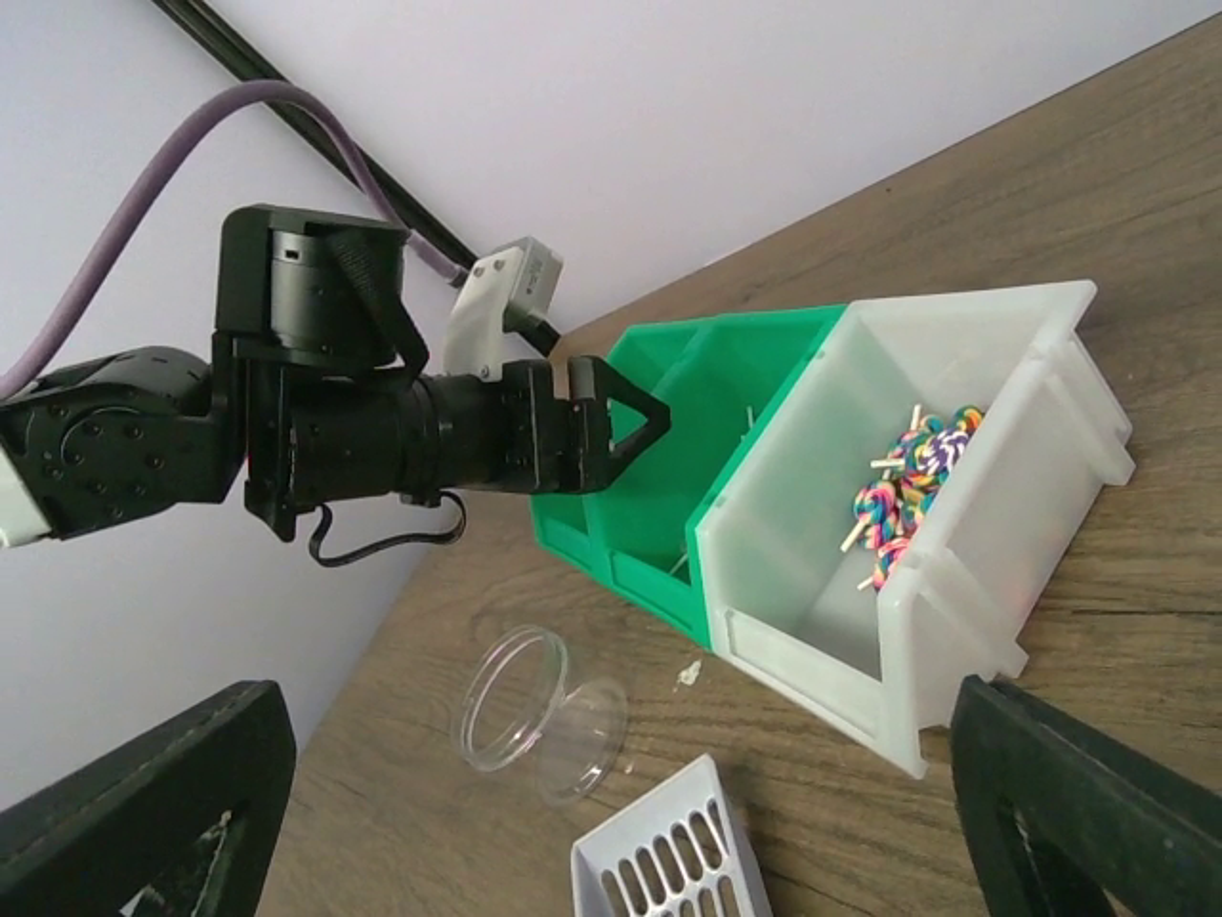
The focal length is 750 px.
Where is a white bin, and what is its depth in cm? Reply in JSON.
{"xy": [1003, 491], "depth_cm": 26.0}
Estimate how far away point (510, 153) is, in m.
0.817
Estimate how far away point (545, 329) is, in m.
1.040
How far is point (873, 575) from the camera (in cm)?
34.4
